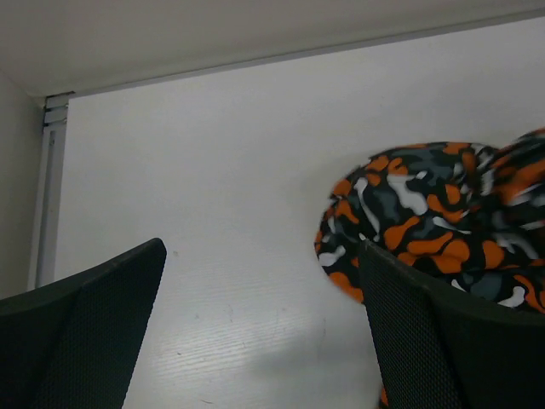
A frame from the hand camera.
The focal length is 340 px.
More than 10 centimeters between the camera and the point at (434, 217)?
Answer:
Yes
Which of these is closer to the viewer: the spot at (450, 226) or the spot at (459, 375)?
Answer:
spot at (459, 375)
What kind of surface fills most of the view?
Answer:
It is a smooth, flat white surface with pale walls beside it.
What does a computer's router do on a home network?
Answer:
It passes data between the devices at home and the internet.
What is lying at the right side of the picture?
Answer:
A piece of patterned fabric
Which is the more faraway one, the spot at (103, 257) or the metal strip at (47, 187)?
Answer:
metal strip at (47, 187)
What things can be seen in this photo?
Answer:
Patterned fabric, a white surface, grey strips, two dark gripper fingers
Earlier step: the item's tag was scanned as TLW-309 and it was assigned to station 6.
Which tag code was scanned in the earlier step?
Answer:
TLW-309
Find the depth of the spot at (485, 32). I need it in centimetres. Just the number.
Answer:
53.3
